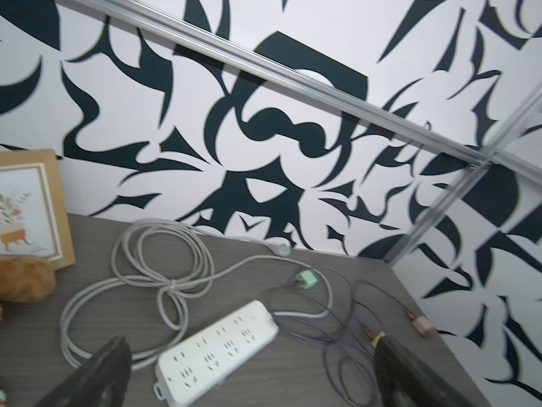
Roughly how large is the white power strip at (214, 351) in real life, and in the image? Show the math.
Actual span ≈ 23.1 cm
Edge pixels: (155, 394), (268, 312)
Span in pixels = √((268 - 155)² + (394 - 312)²) = 140 px
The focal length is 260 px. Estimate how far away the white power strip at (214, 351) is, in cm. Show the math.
Depth = focal length × actual span / span in pixels = 260 × 23.1 / 140 = 42.9 cm
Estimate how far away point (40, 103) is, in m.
0.442
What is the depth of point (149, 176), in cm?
57.1
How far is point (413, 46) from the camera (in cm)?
52.9
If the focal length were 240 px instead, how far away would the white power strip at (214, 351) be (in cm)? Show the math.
Depth = focal length × actual span / span in pixels = 240 × 23.1 / 140 = 39.6 cm
